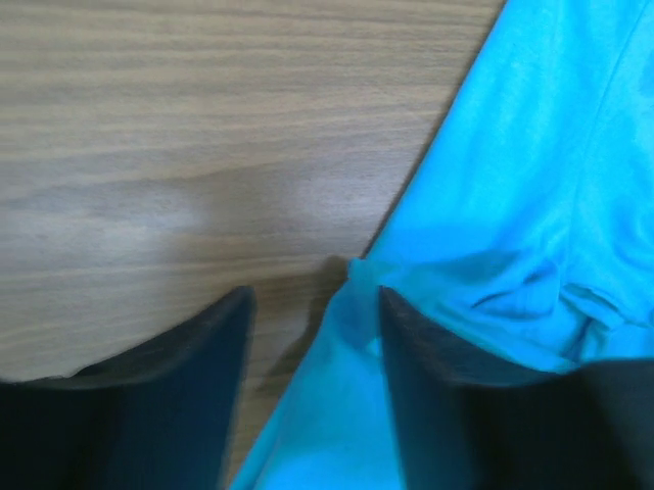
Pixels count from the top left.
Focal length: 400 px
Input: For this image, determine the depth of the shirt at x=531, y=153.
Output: I'd estimate 206mm.
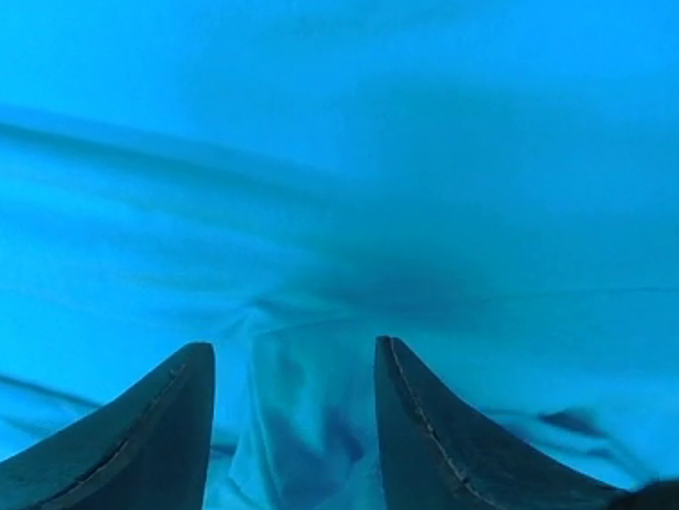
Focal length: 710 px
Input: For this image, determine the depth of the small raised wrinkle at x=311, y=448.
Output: I'd estimate 195mm.
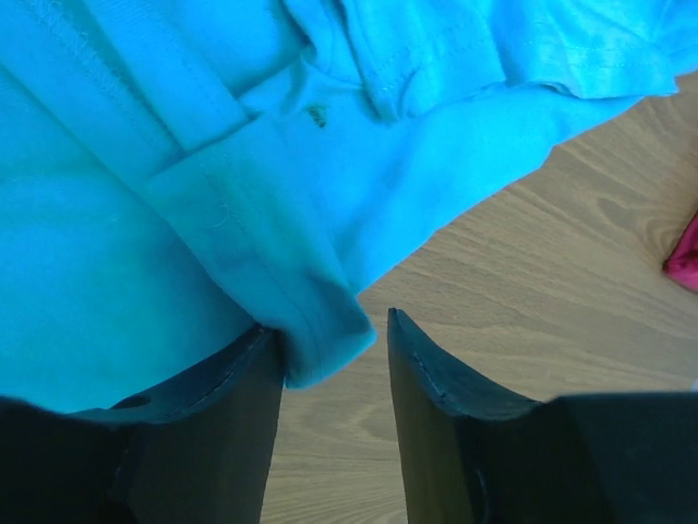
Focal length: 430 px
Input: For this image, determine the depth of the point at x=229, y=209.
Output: I'd estimate 112mm.
